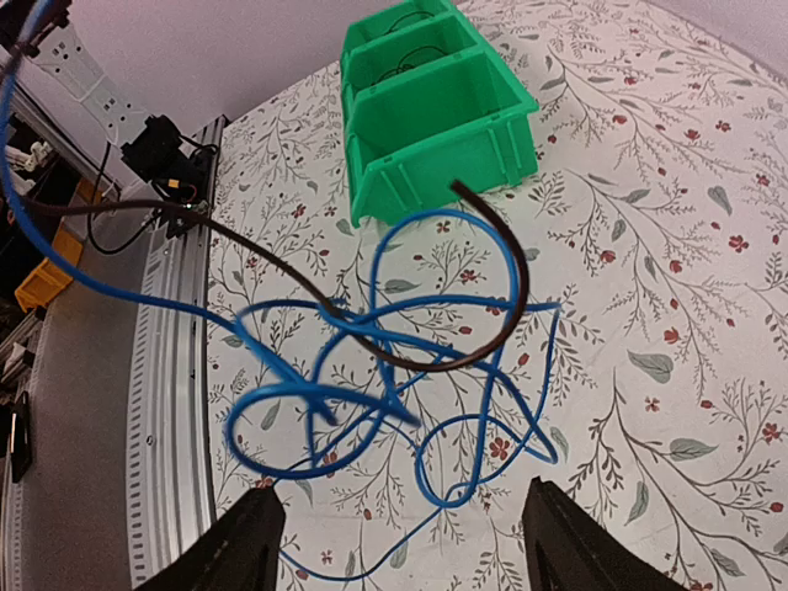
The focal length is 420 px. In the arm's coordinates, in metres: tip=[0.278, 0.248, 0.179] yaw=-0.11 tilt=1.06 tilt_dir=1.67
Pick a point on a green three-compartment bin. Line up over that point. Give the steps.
Green three-compartment bin: at (436, 110)
Spot straight below the gripper: (497, 520)
Gap right in the image ~ -0.001 m
Gap up in the image ~ 0.361 m
Image right, in the arm's axes = (cos(yaw), sin(yaw)) = (cos(-0.11), sin(-0.11)) = (0.994, -0.110)
Image up, in the arm's axes = (-sin(yaw), cos(yaw)) = (0.110, 0.994)
Move = gap right * image right + gap up * image up = -0.001 * (0.994, -0.110) + 0.361 * (0.110, 0.994) = (0.039, 0.359) m
Target = tip + move = (0.278, 0.248) + (0.039, 0.359) = (0.317, 0.607) m
Distance to move = sqrt(0.039**2 + 0.359**2) = 0.361 m
Lined up before the move (within 0.02 m)? 0.361 >= 0.02, so no
